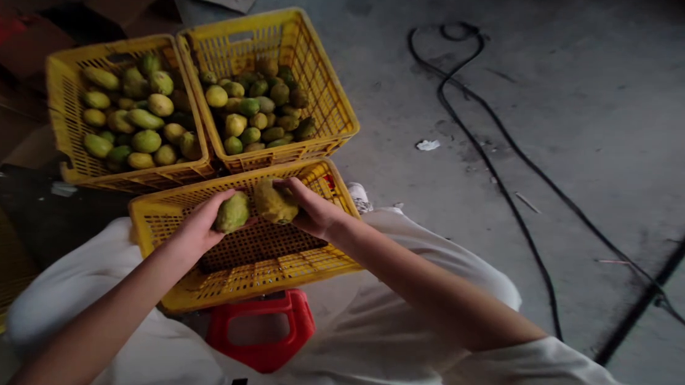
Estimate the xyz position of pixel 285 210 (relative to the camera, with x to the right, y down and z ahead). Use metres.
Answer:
(-0.069, 0.030, 0.241)

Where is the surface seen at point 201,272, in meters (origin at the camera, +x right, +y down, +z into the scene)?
(-0.430, 0.351, 0.488)

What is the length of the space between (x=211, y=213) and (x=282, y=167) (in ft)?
0.87

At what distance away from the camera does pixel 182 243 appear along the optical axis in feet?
0.54

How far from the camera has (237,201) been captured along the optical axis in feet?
0.76

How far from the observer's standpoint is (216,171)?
462mm

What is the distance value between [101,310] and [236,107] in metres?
0.65

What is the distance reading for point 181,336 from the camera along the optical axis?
0.21 metres

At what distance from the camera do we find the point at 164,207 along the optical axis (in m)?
0.39

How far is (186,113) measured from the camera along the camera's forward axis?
0.44 metres

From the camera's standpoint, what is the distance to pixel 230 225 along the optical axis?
0.710 feet

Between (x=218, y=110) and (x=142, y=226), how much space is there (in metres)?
0.54

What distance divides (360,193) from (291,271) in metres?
0.40

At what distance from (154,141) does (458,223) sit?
1.05m

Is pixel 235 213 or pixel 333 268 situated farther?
pixel 333 268

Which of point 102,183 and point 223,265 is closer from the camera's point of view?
point 102,183

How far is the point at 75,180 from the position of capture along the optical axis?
0.24 m

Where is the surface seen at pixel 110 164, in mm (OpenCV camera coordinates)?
(-653, -125, 359)

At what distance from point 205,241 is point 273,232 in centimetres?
44.3

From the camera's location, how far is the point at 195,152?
1.290 ft
